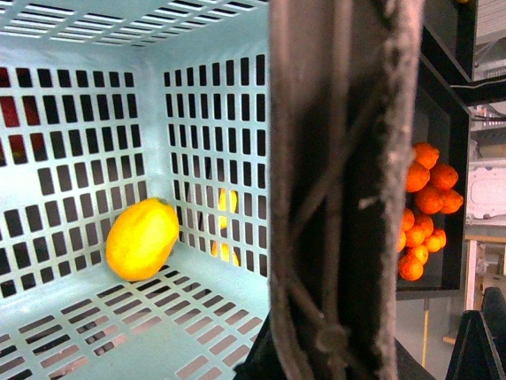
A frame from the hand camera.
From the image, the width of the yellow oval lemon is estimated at 6 centimeters.
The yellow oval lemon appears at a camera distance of 31 centimeters.
